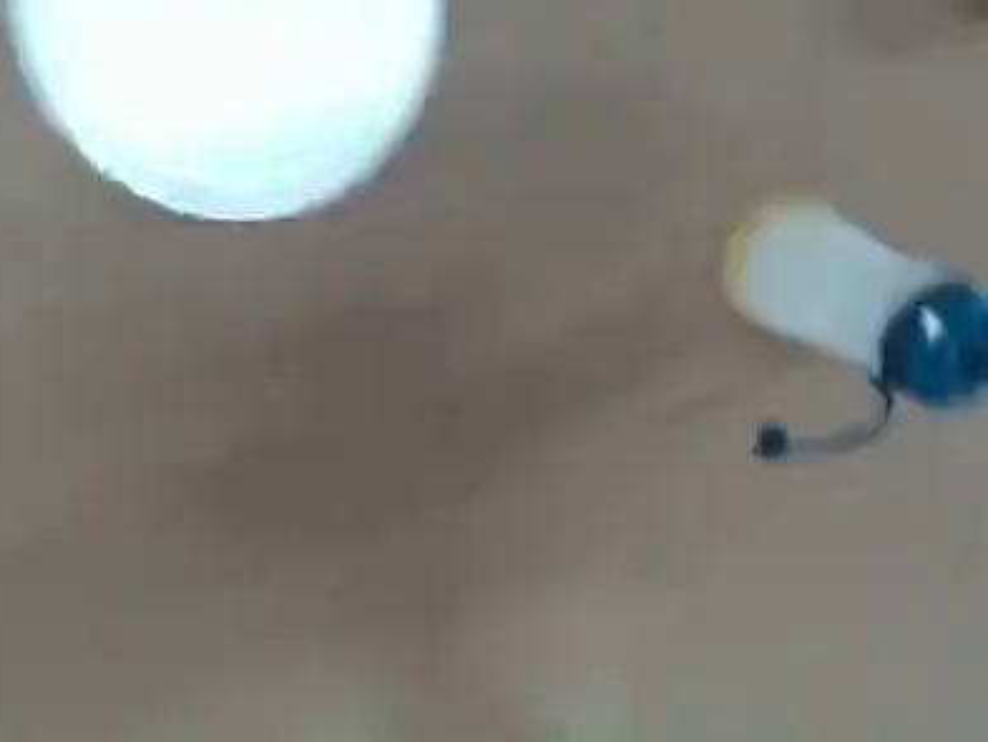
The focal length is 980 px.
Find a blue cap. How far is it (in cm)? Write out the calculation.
Position in the image: (951, 338)
Opposite edges: (948, 283), (961, 403)
Span in pixels = √((961 - 948)² + (403 - 283)²) = 121 px
Physical span ≈ 5.2 cm
Depth = focal length × physical span / span in pixels = 980 × 5.2 / 121 = 42.1 cm
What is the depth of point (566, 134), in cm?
49.8
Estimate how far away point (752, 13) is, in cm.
48.8
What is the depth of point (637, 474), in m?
0.598
